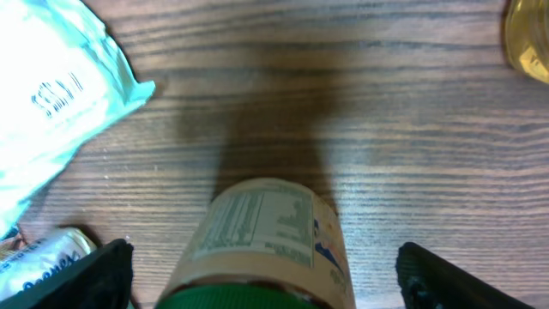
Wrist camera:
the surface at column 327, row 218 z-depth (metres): 0.111
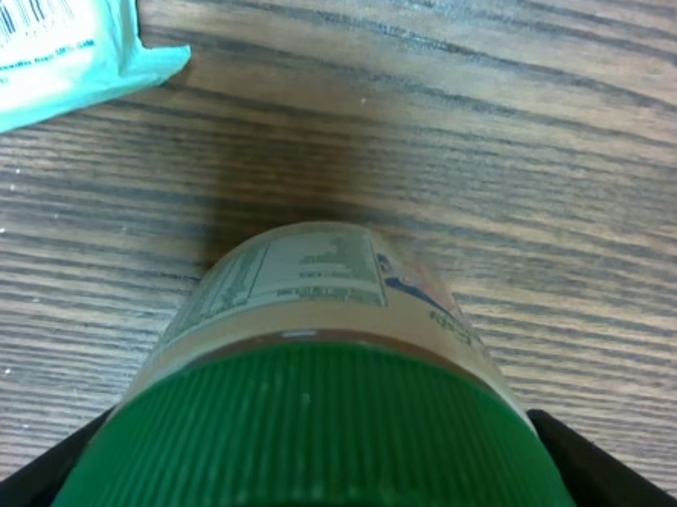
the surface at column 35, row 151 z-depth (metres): 0.110
